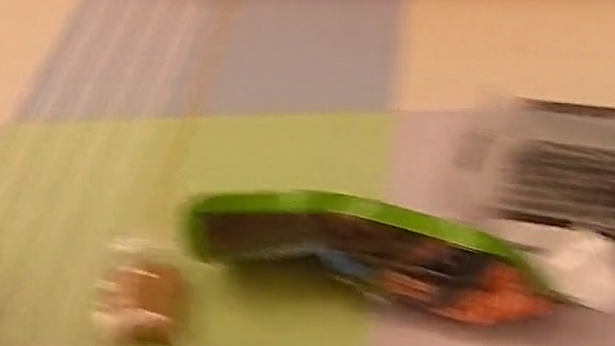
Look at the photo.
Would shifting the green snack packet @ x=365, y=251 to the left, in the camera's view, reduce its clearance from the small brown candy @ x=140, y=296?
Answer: yes
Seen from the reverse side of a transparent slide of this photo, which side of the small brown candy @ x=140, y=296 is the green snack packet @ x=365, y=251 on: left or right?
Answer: left
